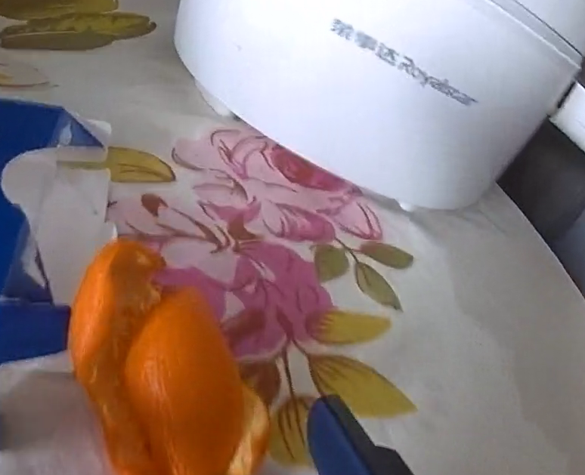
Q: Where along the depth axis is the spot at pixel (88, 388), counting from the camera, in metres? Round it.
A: 0.10 m, roughly.
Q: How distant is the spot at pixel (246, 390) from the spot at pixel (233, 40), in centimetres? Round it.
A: That's roughly 15 cm.
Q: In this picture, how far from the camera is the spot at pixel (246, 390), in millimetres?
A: 122 mm or so.
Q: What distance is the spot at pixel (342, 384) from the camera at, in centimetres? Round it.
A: I'd say 15 cm.
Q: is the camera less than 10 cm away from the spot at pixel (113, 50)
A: no
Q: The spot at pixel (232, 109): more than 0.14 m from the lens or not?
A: yes
